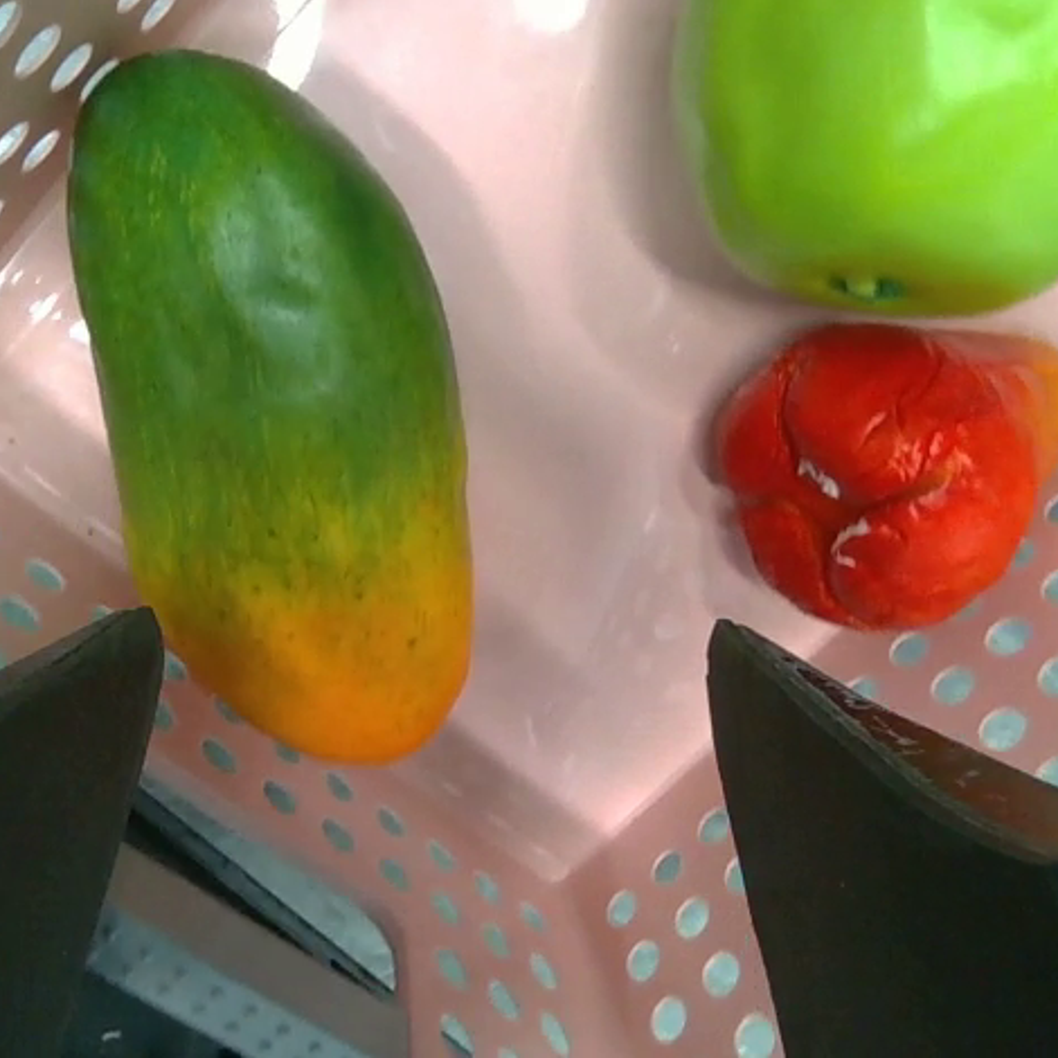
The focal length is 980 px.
the green-and-orange toy mango at pixel (259, 298) width estimate: 5.4 cm
physical length of the green-and-orange toy mango at pixel (259, 298): 11.2 cm
the green-and-orange toy mango at pixel (259, 298) camera range: 13.3 cm
